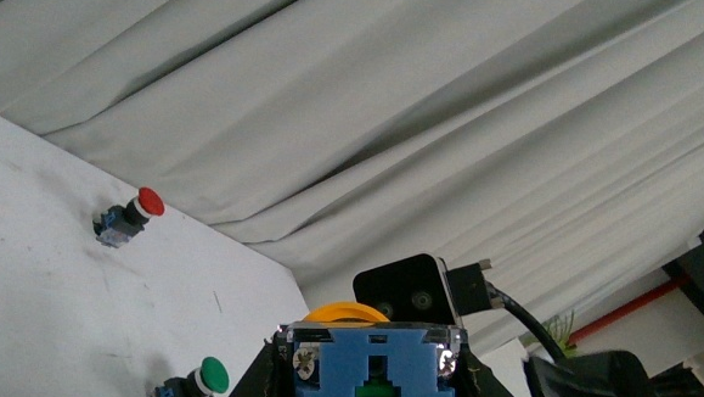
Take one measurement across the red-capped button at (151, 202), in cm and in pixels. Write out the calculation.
Physical span ≈ 3.6 cm
Opposite edges: (139, 190), (162, 213)
Span in pixels = √((162 - 139)² + (213 - 190)²) = 33 px
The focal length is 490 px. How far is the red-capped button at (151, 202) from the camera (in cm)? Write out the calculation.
Depth = focal length × physical span / span in pixels = 490 × 3.6 / 33 = 53.5 cm
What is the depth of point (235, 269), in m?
0.836
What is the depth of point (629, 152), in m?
1.016
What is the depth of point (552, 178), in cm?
100.1
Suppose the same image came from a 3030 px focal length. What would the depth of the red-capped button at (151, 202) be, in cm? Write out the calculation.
Depth = focal length × physical span / span in pixels = 3030 × 3.6 / 33 = 330.5 cm
